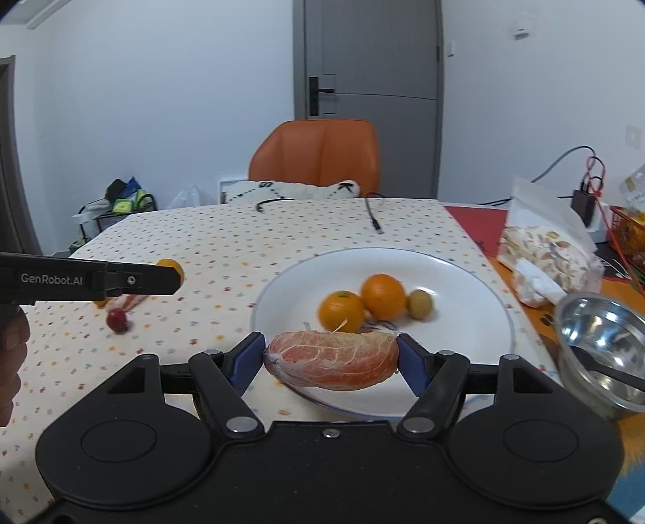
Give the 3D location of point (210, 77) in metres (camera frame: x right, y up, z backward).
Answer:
(-0.728, 1.138, -1.458)

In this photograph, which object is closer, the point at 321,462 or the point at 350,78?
the point at 321,462

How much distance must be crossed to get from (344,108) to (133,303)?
5.387 ft

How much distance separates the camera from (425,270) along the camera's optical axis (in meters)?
0.298

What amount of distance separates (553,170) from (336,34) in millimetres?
1378

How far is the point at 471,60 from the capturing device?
1.110m

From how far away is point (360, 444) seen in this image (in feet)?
0.170

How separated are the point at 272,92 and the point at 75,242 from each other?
1882 mm

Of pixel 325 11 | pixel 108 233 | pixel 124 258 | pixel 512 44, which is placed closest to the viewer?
pixel 124 258

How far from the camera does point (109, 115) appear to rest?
1.474m

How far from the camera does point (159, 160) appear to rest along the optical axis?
1677 millimetres

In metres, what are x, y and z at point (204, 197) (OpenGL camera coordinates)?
(-0.776, 0.422, -1.712)

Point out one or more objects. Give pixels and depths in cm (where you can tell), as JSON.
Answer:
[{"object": "white plate", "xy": [476, 282], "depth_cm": 26.0}, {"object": "small green-brown fruit", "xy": [420, 303], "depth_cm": 25.7}, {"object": "peeled pomelo segment", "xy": [331, 360], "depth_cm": 11.7}, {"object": "steel bowl", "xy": [597, 343]}, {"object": "small red fruit", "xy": [117, 319], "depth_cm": 25.0}]

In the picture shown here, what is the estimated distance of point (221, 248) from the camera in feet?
1.396

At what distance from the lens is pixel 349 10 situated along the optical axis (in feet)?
4.200

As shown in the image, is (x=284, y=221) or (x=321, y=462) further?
(x=284, y=221)

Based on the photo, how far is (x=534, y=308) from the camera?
279mm

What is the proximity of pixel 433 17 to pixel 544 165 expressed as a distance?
50.57 inches
